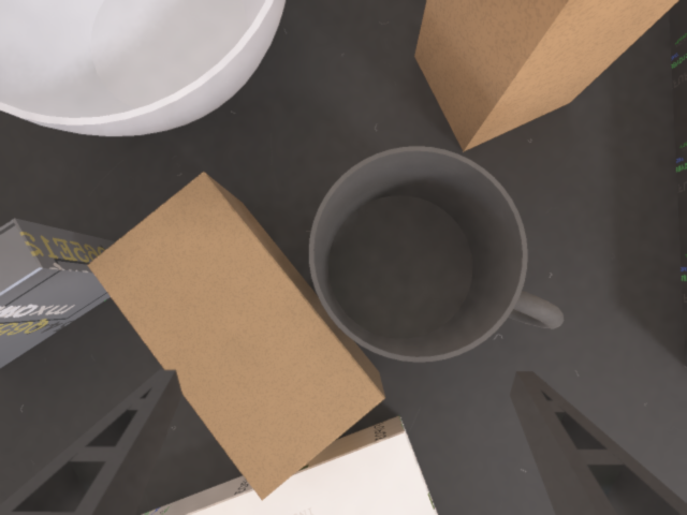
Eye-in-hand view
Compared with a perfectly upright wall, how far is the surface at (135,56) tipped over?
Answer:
90 degrees
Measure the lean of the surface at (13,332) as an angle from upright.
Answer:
0 degrees
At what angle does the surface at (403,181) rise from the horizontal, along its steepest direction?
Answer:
90 degrees
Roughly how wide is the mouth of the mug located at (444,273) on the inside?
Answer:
3.7 inches
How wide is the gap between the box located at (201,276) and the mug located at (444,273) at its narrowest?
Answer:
0.2 inches
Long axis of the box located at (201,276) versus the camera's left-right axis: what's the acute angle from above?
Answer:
51 degrees
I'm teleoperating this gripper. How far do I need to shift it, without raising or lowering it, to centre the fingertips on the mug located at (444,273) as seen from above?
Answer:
2.0 inches
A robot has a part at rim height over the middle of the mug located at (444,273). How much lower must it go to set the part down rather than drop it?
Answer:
3.2 inches
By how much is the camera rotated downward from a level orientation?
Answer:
84 degrees
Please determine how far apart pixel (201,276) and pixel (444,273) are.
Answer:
5.8 inches
